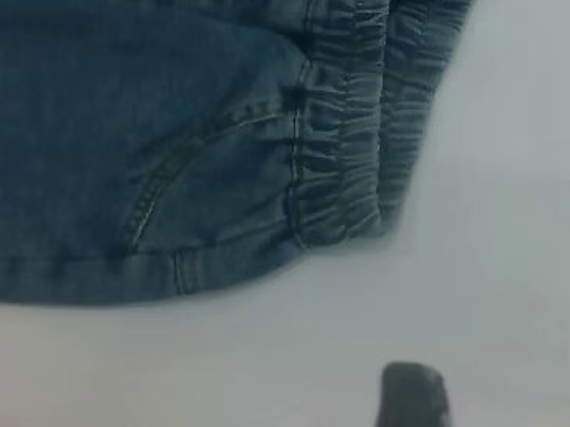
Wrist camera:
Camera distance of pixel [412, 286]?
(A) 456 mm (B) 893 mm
A

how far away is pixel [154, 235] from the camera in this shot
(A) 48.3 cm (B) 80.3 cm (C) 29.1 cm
A

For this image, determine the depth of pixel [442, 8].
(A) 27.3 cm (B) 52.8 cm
B

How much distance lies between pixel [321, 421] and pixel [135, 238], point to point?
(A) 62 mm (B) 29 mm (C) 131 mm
C

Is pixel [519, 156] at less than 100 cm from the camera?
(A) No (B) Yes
B

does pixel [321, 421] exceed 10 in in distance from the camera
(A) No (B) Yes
B

